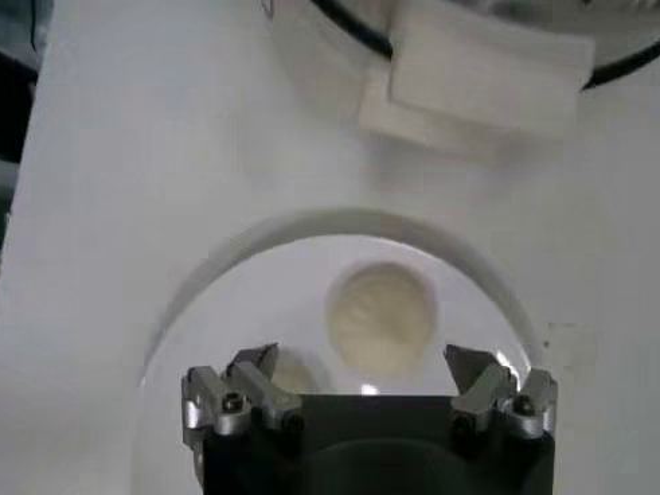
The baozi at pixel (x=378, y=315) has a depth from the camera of 33.0 cm.
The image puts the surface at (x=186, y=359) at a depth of 31.5 cm.
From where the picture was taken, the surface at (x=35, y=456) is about 31.8 cm away.
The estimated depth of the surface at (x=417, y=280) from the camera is 32.6 cm.
